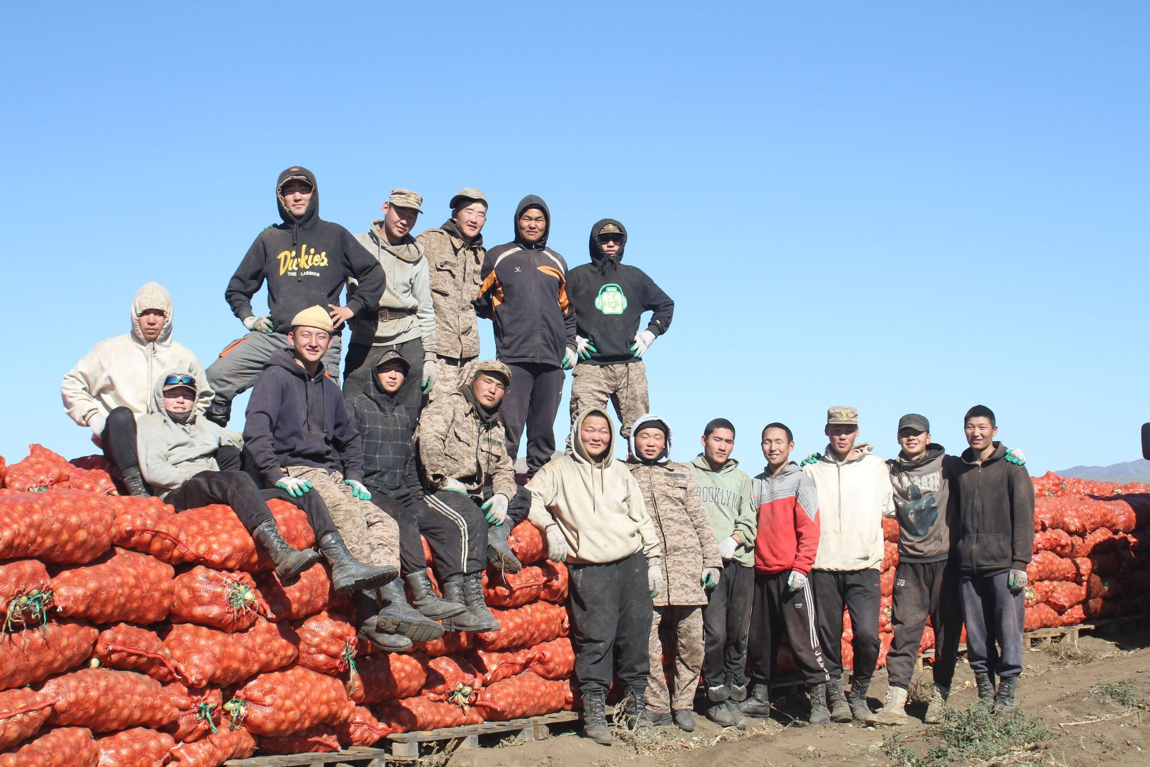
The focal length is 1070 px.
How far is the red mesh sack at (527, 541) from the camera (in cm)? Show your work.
Endpoints: (521, 521), (533, 563)
Real size ≈ 29.4 cm
Size in the image = √((533 - 521)² + (563 - 521)²) = 44 px
Distance from the camera = focal length · real size / size in the image = 1070 · 29.4 / 44 = 715.0 cm
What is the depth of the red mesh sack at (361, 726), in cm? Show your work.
Endpoints: (372, 712), (340, 745)
Real size ≈ 26.8 cm
Size in the image = √((372 - 340)² + (745 - 712)²) = 46 px
Distance from the camera = focal length · real size / size in the image = 1070 · 26.8 / 46 = 623.4 cm
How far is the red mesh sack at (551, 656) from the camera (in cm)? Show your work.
Endpoints: (528, 665), (574, 665)
Real size ≈ 32.2 cm
Size in the image = 574 - 528 = 46 px
Distance from the camera = focal length · real size / size in the image = 1070 · 32.2 / 46 = 749.0 cm
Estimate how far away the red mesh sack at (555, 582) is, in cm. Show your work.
Endpoints: (552, 561), (552, 602)
Real size ≈ 29.0 cm
Size in the image = 602 - 561 = 41 px
Distance from the camera = focal length · real size / size in the image = 1070 · 29.0 / 41 = 756.8 cm
